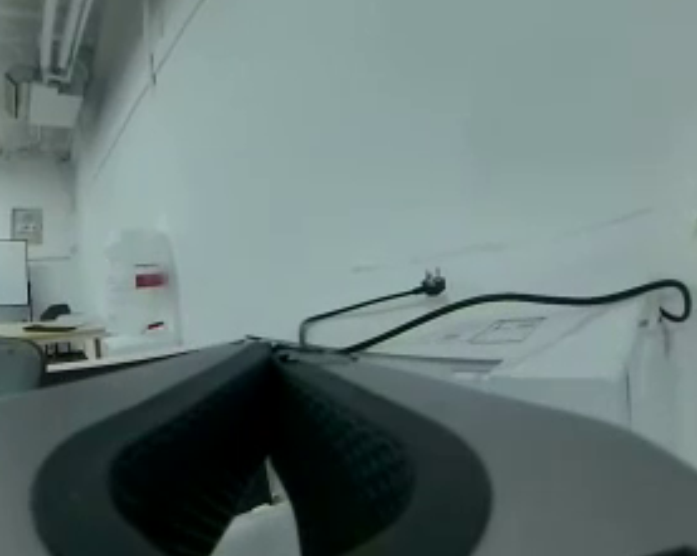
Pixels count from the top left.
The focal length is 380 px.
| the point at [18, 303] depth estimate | 4.43m |
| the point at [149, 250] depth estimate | 1.68m |
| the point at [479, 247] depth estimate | 0.63m |
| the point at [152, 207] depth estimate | 1.88m |
